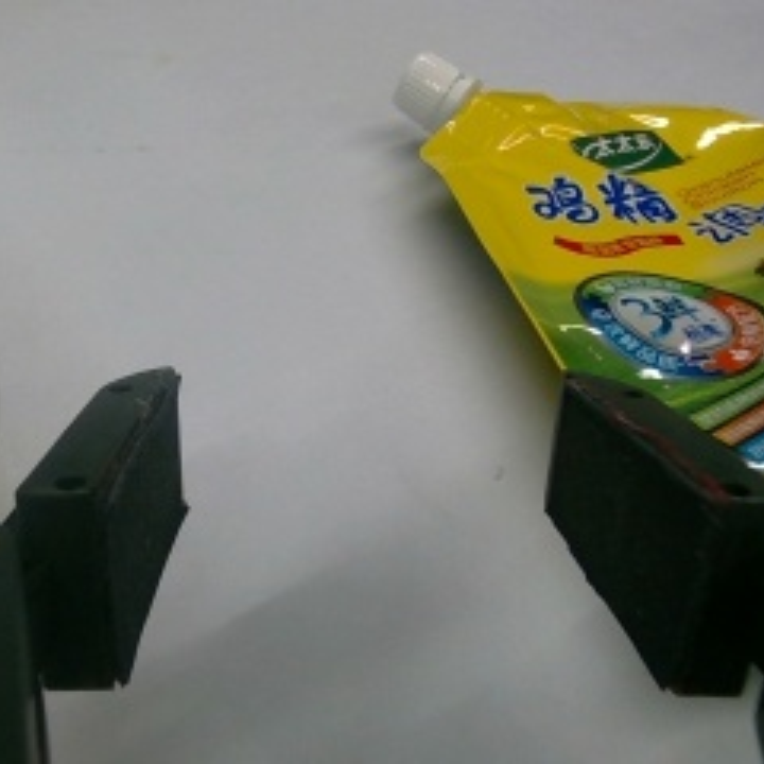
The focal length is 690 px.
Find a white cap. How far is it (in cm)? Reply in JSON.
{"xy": [428, 87], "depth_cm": 21.8}
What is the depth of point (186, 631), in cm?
12.0
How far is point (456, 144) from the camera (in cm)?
20.6
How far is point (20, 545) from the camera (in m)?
0.070
